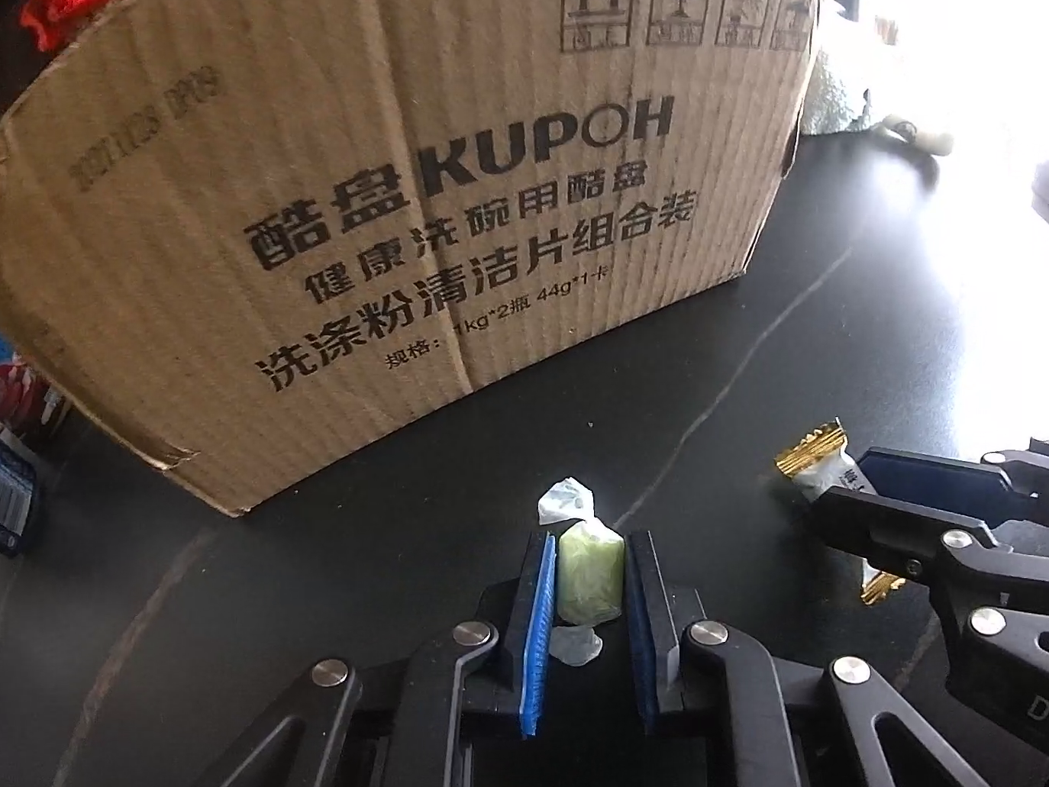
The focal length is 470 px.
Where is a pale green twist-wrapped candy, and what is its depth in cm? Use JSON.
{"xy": [592, 549], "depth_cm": 11.8}
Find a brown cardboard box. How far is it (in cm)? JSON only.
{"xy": [371, 160], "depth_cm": 7.4}
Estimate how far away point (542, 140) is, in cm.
9.1
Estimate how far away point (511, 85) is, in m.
0.075
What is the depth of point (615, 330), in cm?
17.8
